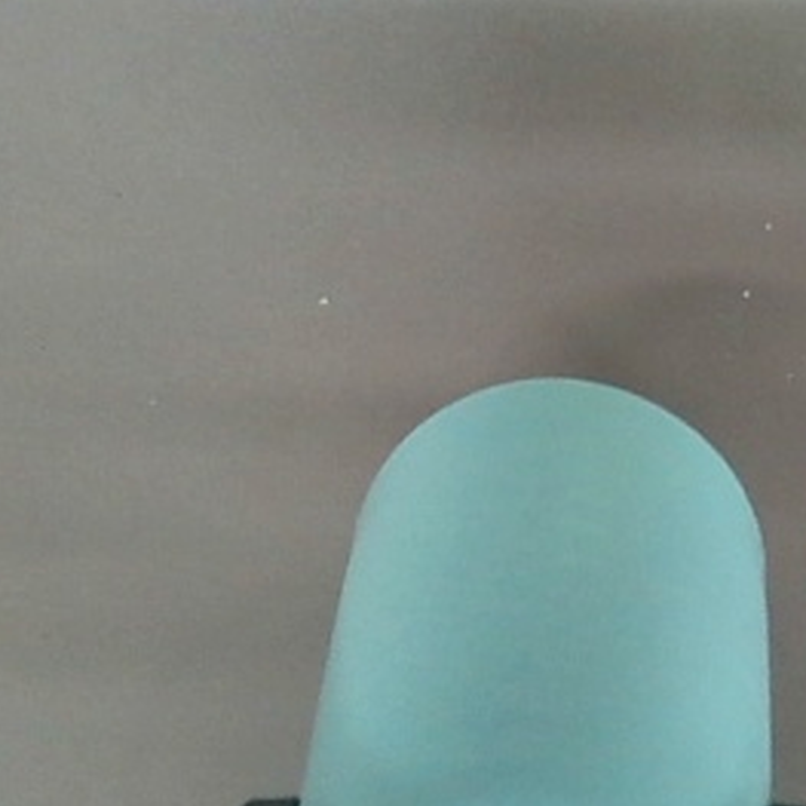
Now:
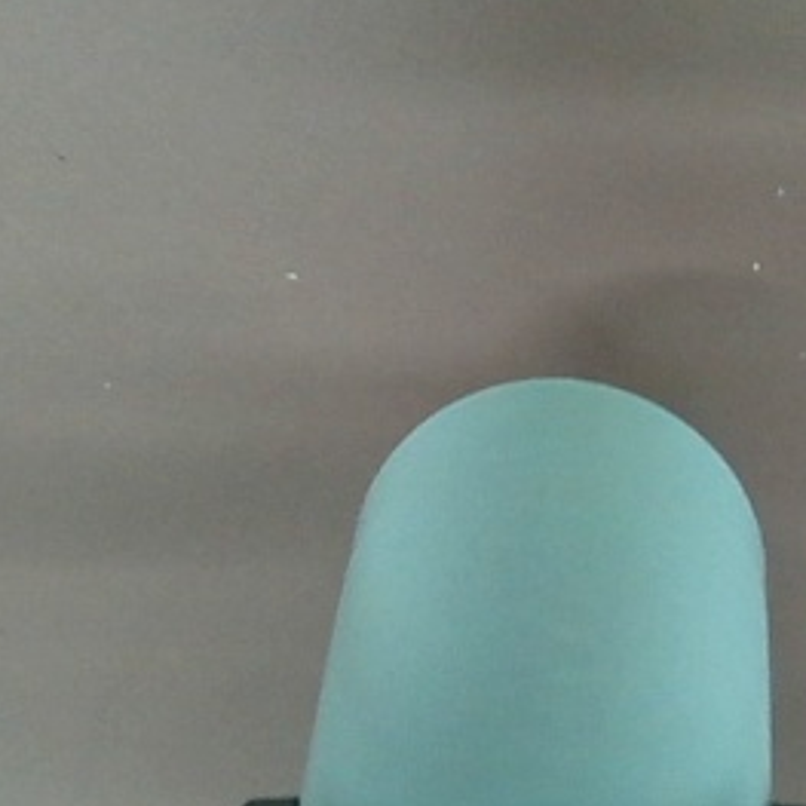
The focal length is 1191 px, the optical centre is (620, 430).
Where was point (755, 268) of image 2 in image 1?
[746, 296]
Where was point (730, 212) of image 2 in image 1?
[723, 245]
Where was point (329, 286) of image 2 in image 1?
[357, 312]
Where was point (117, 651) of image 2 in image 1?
[152, 655]
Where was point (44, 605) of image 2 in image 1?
[85, 611]
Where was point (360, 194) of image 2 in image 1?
[387, 228]
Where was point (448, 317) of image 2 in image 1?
[466, 340]
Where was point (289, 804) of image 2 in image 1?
on the gripper
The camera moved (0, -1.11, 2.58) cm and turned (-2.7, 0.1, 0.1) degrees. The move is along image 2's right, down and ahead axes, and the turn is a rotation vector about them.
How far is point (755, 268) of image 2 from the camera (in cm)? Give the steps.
Match in image 1: (746, 296)
Lens distortion: small
Corrected for the turn = (746, 296) rotated by (2.7, -0.1, -0.1) degrees = (744, 239)
Shift in y = 239 - 268 = -29 px
Pixels from centre = 239 - 430 = -191 px
Depth = (focal length * move down - pixels from centre * move ahead) / shift = (1191 * (-1.11) - (-191) * 2.58) / (-29) = (-1322.01 - (-492.78)) / (-29) = -829.23 / (-29) = 28.6 cm
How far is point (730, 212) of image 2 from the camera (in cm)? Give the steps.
Match in image 1: (723, 245)
Lens distortion: small
Corrected for the turn = (723, 245) rotated by (2.7, -0.1, -0.1) degrees = (721, 187)
Shift in y = 187 - 212 = -25 px
Pixels from centre = 187 - 430 = -243 px
Depth = (focal length * move down - pixels from centre * move ahead) / shift = (1191 * (-1.11) - (-243) * 2.58) / (-25) = (-1322.01 - (-626.94)) / (-25) = -695.07 / (-25) = 27.8 cm
